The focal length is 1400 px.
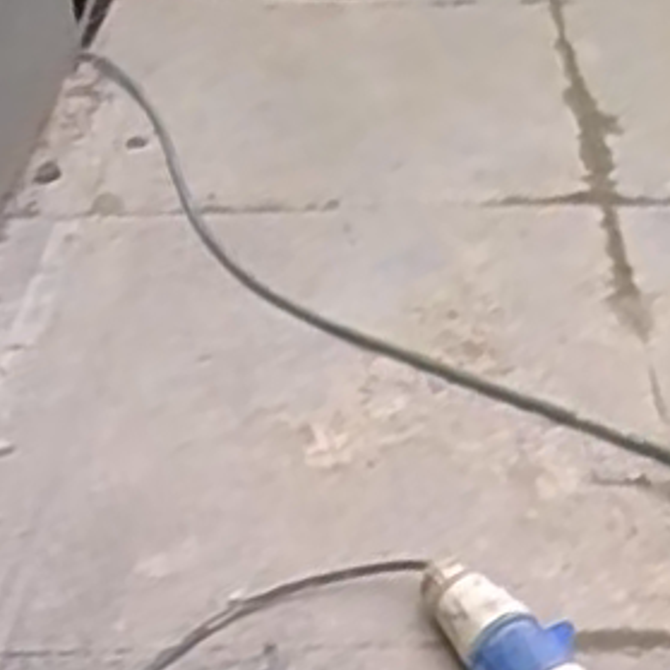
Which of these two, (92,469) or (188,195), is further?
(188,195)

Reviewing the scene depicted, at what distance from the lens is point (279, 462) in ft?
3.498

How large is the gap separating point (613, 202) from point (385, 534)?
1.868ft

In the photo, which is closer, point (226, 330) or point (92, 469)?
point (92, 469)

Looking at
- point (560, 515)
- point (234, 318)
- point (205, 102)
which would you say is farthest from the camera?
point (205, 102)

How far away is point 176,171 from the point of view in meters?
1.512

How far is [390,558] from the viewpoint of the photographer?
94.5 centimetres

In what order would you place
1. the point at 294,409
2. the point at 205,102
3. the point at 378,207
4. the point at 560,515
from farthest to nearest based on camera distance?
the point at 205,102 → the point at 378,207 → the point at 294,409 → the point at 560,515

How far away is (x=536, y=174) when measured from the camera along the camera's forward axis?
143.9 cm

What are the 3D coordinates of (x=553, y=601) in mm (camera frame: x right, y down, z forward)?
(145, 177, 918)

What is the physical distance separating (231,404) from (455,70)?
0.706 metres

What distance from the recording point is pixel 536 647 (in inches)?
32.41

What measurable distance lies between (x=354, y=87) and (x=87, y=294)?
0.469 m

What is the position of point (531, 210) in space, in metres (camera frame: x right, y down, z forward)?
(0.197, -0.125, 1.391)

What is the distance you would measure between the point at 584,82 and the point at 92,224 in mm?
623

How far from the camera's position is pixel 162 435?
1099mm

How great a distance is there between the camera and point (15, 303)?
1.293 metres

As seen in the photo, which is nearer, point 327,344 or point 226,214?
point 327,344

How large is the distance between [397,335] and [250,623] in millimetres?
373

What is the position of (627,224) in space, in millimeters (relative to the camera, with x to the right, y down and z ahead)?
(290, -110, 1372)

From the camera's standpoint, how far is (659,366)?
1.146 metres

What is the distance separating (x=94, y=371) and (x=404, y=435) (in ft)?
0.921

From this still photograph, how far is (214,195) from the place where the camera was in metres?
1.464
